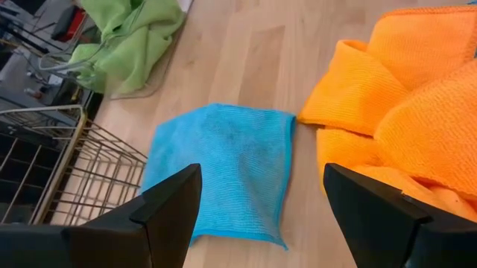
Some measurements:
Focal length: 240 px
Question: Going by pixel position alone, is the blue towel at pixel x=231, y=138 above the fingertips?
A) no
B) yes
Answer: B) yes

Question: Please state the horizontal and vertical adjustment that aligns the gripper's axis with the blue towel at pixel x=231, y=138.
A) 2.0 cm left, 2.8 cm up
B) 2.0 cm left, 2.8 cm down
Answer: B) 2.0 cm left, 2.8 cm down

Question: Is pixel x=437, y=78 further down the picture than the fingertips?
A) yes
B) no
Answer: B) no

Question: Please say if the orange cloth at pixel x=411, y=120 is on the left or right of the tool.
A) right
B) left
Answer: A) right

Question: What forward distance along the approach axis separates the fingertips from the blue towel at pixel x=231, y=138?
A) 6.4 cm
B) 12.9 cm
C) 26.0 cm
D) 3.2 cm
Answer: B) 12.9 cm

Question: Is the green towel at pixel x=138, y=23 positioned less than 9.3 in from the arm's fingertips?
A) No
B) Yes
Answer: A) No

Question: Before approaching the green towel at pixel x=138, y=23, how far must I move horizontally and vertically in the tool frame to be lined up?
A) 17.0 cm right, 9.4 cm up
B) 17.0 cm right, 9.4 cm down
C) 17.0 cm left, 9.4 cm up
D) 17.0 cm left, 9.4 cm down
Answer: C) 17.0 cm left, 9.4 cm up

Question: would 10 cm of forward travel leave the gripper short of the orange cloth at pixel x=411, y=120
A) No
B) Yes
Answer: A) No

